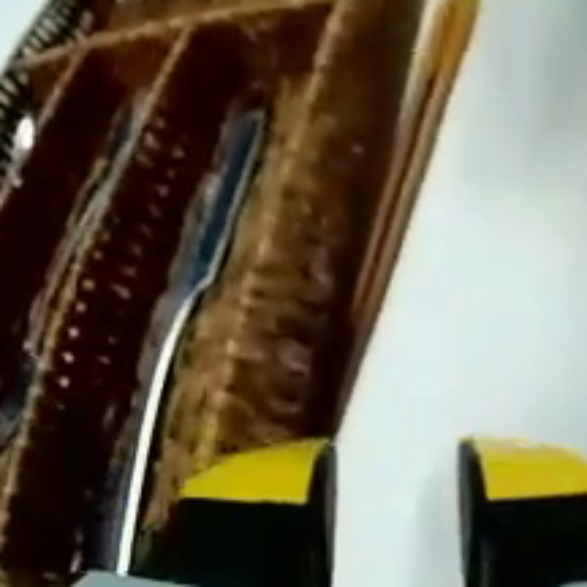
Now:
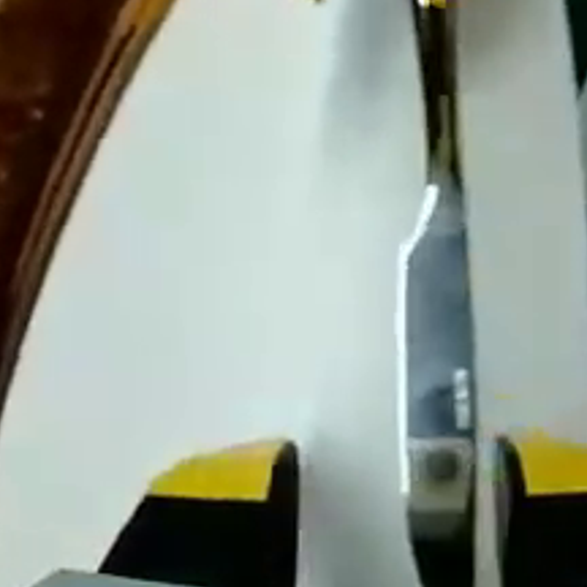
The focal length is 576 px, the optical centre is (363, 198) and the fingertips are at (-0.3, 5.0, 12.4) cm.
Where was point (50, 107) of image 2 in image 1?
[368, 143]
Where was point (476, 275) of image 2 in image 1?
out of view
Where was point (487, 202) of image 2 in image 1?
out of view
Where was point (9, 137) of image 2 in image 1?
[340, 168]
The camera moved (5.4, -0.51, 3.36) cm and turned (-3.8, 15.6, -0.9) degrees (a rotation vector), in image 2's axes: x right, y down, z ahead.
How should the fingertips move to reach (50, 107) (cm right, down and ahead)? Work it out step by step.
Match in image 1: (368, 143)
Lens distortion: too large to triangulate
Depth by eye ≈ 18.2 cm
Right of the camera ≈ -11.2 cm
Down from the camera ≈ -3.2 cm
Offset = (right, down, depth) - fingertips = (-11.2, -3.2, 18.2) - (-0.3, 5.0, 12.4) = (-10.9, -8.2, 5.8) cm
Between the fingers? no
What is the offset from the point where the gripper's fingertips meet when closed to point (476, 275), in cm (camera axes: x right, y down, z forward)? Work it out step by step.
Match in image 1: out of view, so can't triangulate
Depth by eye ≈ 15.3 cm
Right of the camera = (x - centre x) · depth / focal length = (476 - 363) · 15.3 / 576 = 3.0 cm
Down from the camera = (y - centre y) · depth / focal length = (275 - 198) · 15.3 / 576 = 2.0 cm
Offset = (right, down, depth) - fingertips = (3.0, 2.0, 15.3) - (-0.3, 5.0, 12.4) = (3.3, -3.0, 2.9) cm
Between the fingers? no
